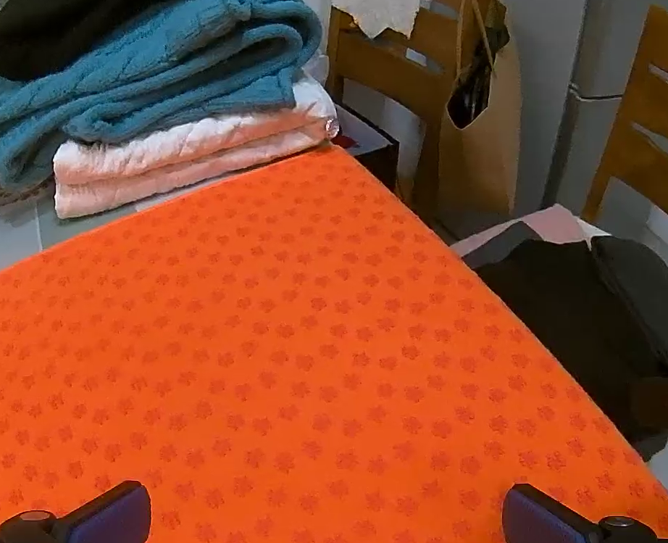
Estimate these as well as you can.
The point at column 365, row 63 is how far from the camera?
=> 1120 millimetres.
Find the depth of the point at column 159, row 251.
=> 439 millimetres.
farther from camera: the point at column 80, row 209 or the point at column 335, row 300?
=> The point at column 80, row 209.
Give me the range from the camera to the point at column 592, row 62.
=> 979 millimetres.
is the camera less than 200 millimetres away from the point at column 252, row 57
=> No.
